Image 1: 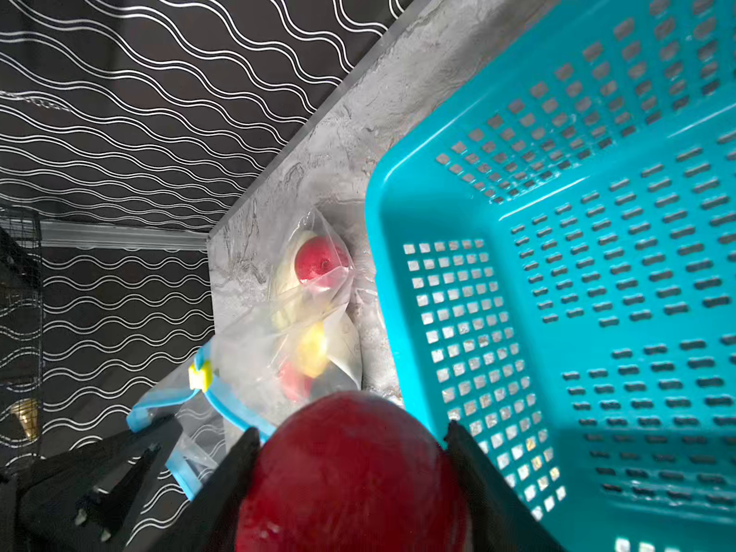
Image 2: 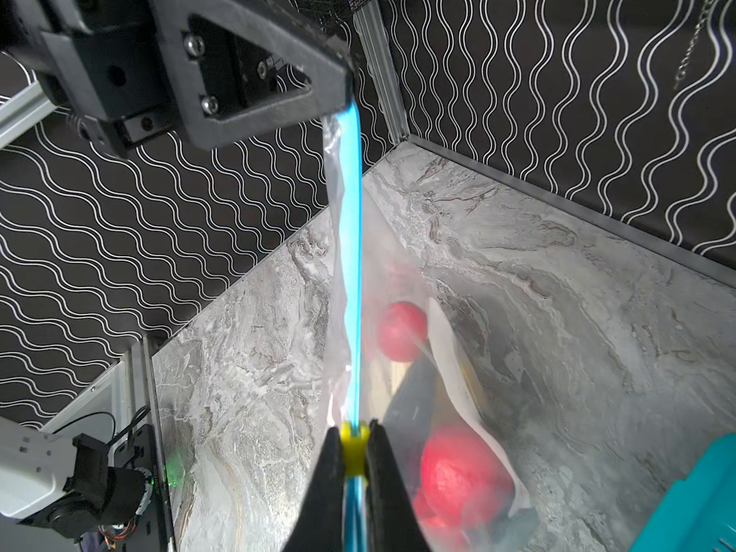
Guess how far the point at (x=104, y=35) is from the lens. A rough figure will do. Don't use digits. ten centimetres
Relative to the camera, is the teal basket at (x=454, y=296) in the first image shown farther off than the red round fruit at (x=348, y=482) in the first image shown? yep
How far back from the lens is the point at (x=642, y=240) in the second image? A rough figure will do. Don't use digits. forty-three centimetres
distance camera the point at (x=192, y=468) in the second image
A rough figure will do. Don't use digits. forty-six centimetres
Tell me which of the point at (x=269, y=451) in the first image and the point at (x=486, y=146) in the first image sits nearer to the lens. the point at (x=269, y=451) in the first image
